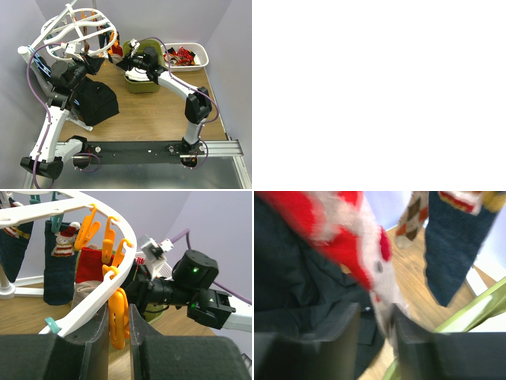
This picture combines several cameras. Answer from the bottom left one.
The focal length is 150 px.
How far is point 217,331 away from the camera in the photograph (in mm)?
821

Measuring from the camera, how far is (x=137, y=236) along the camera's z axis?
829mm

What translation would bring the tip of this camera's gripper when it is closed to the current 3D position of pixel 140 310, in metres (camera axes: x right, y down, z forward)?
(0.034, 0.029, 0.166)

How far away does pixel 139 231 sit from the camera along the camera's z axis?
811mm

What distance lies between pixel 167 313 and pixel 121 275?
2.282ft

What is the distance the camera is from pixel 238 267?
2.349 ft

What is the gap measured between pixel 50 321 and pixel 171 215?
36.03 inches

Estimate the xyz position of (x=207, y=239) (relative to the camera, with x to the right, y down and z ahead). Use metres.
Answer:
(0.417, -0.248, 0.794)

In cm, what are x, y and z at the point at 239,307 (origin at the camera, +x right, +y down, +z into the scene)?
(22.7, 4.0, 30.7)

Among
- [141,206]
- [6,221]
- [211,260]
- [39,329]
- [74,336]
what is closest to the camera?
[74,336]

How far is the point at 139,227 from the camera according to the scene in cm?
79.1

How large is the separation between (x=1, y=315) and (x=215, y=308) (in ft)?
2.03

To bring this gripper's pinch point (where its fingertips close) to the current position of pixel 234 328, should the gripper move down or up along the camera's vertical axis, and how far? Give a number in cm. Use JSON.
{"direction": "down", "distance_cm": 6.7}

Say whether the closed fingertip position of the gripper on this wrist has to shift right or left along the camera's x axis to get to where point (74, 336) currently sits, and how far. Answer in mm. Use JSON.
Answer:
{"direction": "left", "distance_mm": 19}

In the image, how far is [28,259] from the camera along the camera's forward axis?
581mm

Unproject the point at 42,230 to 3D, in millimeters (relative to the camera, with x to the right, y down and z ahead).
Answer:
(-293, -198, 533)

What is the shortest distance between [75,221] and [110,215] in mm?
416

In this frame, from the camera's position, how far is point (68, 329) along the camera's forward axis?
96mm

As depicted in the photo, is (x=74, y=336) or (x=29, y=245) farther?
(x=29, y=245)

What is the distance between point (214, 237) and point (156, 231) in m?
0.30

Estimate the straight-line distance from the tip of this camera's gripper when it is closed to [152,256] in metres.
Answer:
0.15

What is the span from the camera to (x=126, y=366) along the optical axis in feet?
1.76

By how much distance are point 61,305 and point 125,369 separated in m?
0.33

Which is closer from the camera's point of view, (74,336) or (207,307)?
(74,336)

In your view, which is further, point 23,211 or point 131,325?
point 23,211

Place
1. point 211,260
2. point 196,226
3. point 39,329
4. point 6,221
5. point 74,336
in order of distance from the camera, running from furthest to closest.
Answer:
point 196,226 > point 39,329 > point 211,260 > point 6,221 > point 74,336

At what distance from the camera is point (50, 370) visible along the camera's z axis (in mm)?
34
